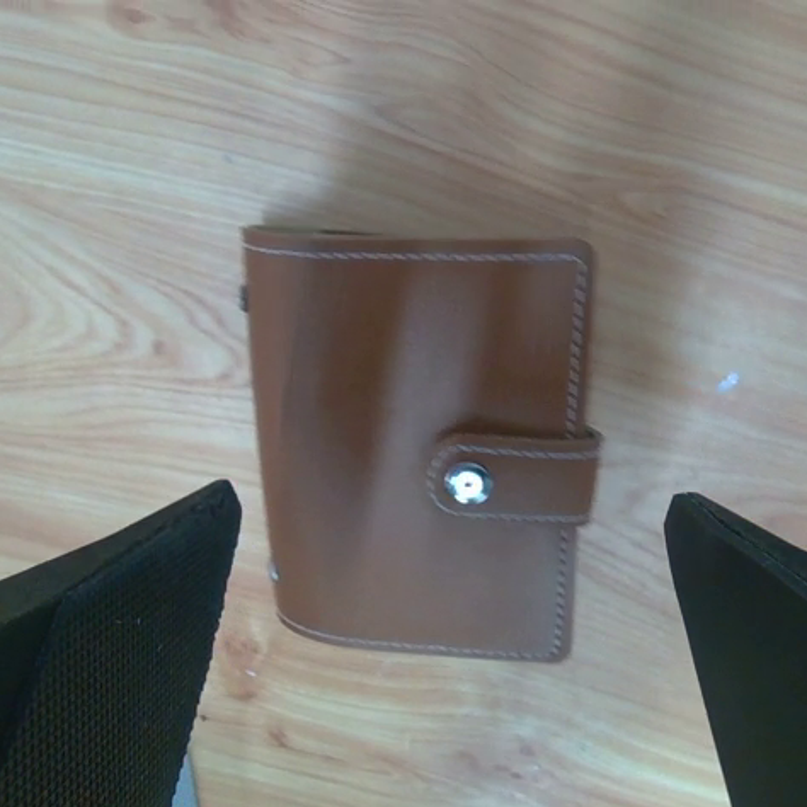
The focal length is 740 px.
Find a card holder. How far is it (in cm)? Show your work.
Pixel: (429, 446)
Edges: (259, 438), (597, 452)
Span in pixels = sqrt((597 - 259)^2 + (452 - 438)^2) = 338 px
Actual span: about 7.7 cm
Depth = focal length * actual span / span in pixels = 740 * 7.7 / 338 = 16.9 cm
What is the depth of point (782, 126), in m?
0.152
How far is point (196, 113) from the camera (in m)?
0.161
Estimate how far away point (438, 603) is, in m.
0.176
